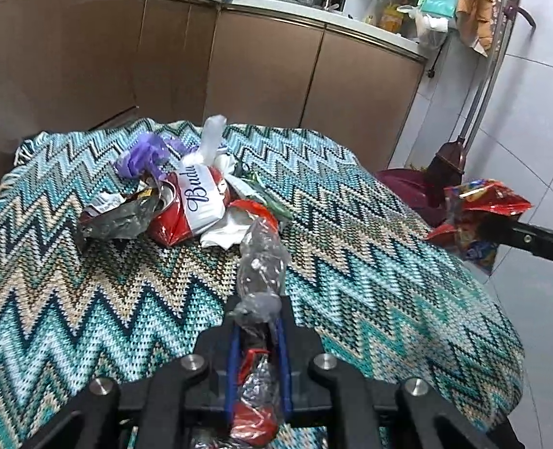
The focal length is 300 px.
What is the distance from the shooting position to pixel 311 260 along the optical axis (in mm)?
305

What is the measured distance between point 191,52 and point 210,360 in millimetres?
1104

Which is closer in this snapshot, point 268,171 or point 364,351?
point 364,351

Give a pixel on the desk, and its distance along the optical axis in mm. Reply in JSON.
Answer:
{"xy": [361, 249], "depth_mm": 339}

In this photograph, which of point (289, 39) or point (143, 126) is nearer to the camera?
point (143, 126)

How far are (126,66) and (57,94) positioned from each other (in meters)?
0.238

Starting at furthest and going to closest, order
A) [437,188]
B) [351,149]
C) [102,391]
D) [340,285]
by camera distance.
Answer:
[351,149], [437,188], [340,285], [102,391]

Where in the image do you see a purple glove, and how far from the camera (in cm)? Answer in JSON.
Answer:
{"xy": [147, 154], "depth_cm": 33.0}

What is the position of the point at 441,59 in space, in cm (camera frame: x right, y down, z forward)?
(63.3, -62.0, 87.3)

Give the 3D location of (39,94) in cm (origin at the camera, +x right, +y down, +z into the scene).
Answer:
(-39.3, -22.1, 34.5)

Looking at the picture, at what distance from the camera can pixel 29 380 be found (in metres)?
0.128

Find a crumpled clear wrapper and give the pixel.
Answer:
[261,259]

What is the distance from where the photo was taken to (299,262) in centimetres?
29.8

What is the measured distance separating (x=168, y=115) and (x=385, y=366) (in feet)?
3.191

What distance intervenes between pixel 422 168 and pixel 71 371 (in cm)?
120.9

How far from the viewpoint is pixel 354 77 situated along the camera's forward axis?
1.108m

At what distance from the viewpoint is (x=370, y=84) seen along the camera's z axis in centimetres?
111.5

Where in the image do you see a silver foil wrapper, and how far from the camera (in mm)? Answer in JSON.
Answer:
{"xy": [118, 222], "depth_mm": 212}

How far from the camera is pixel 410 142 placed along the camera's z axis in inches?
44.15

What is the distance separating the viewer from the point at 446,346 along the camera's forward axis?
24.8cm

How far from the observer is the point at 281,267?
0.127m
